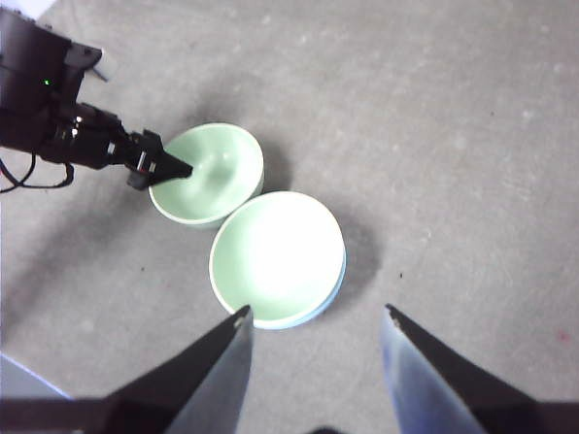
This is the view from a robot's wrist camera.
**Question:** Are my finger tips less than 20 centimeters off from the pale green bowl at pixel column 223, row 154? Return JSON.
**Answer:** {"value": false}

